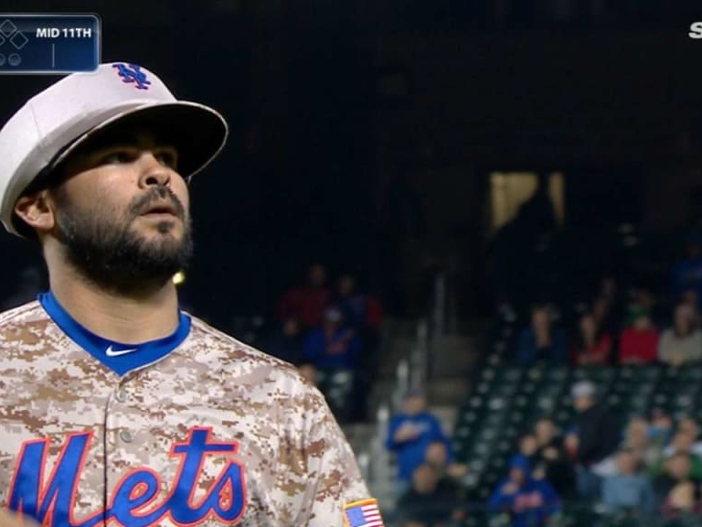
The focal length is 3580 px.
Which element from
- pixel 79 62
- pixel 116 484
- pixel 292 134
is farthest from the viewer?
pixel 292 134

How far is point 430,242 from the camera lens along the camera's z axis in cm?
1282

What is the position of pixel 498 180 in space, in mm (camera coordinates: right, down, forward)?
(534, -299, 12960)

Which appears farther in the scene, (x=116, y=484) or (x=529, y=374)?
(x=529, y=374)

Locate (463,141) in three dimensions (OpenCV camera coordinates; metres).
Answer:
(0.41, -0.44, 12.94)

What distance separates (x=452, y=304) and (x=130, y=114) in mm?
9247

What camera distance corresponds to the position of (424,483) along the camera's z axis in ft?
39.4

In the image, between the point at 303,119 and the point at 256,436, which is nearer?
the point at 256,436

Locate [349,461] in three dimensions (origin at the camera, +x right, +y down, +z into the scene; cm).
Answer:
(0, 21, 386)

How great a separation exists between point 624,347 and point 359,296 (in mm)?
1076

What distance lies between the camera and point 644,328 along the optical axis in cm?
1329

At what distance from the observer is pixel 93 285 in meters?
3.84

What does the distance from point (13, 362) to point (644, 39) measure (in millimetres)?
9200

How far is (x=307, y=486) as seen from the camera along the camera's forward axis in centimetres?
377

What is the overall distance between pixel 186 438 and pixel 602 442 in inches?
344

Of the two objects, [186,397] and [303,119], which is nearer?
[186,397]

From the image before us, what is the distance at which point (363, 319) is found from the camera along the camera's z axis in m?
12.9

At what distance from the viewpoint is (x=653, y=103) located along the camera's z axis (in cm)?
1309

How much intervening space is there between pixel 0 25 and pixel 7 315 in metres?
5.38

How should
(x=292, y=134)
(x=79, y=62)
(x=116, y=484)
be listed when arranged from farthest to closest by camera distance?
(x=292, y=134), (x=79, y=62), (x=116, y=484)

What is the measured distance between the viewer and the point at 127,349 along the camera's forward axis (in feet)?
12.6

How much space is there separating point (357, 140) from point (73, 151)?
8988 millimetres

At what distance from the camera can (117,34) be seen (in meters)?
11.6
